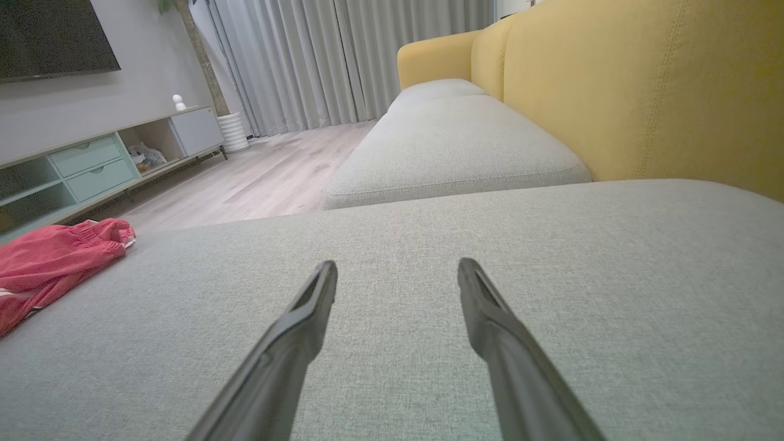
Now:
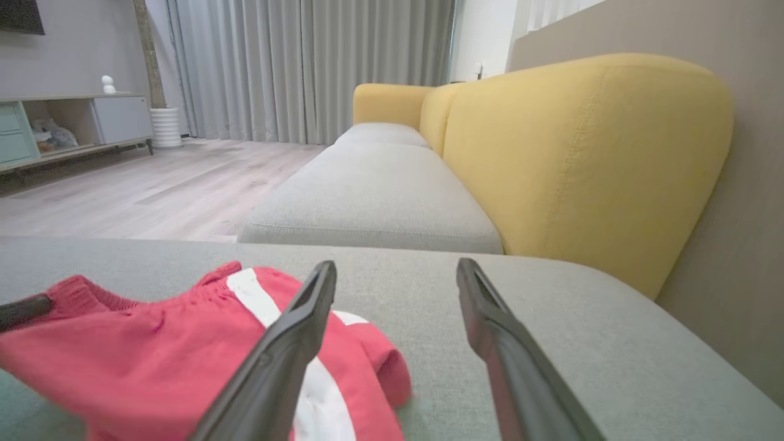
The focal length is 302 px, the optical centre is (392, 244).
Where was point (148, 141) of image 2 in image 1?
[221, 147]
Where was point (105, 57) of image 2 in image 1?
[170, 78]
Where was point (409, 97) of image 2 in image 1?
[456, 46]
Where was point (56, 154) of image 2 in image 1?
[152, 172]
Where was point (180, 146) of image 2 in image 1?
[248, 147]
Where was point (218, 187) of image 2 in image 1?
[288, 177]
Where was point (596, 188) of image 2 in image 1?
[703, 87]
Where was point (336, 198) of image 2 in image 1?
[405, 158]
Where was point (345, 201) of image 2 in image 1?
[414, 159]
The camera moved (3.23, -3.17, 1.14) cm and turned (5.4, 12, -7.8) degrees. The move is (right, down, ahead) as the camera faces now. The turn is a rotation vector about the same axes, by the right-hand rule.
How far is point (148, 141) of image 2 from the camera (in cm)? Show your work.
In image 1: (221, 147)
Lens distortion: small
With the camera's turn undone = (221, 147) rotated by (-5.4, -12, 7.8) degrees = (148, 136)
Disparity in y = 136 - 141 = -5 px, too small to triangulate
Depth by eye ≈ 251.1 cm
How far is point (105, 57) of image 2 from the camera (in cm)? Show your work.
In image 1: (170, 78)
Lens distortion: too large to triangulate
Depth by eye ≈ 232.9 cm
